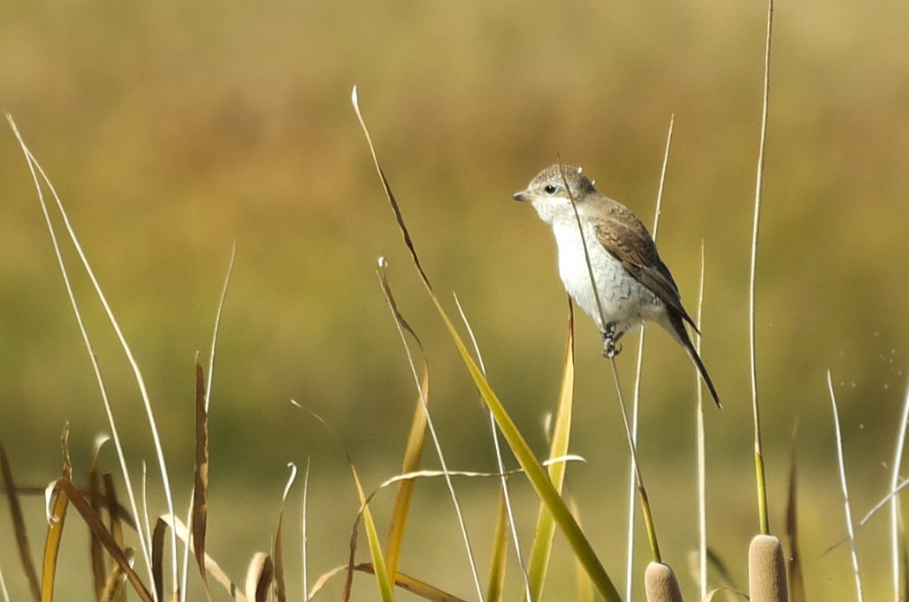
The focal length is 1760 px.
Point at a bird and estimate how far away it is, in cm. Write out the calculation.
Pixel: (610, 261)
Edges: (541, 171), (721, 406)
Span in the image = √((721 - 541)² + (406 - 171)²) = 296 px
True span ≈ 16.0 cm
Depth = focal length · true span / span in the image = 1760 · 16.0 / 296 = 95.1 cm
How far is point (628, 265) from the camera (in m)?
0.956
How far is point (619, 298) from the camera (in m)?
0.940
